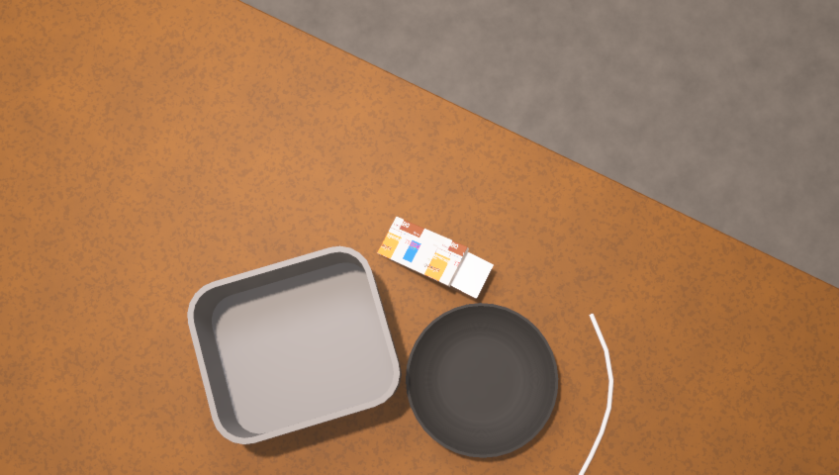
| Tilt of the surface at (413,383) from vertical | 40° |
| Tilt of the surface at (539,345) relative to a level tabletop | 50° |
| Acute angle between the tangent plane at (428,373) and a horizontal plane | 31° |
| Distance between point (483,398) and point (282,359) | 22.2 centimetres |
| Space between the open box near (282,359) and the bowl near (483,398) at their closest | 0.5 centimetres |
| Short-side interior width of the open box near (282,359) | 15.4 centimetres |
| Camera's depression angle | 80° |
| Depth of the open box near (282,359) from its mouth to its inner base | 7.8 centimetres |
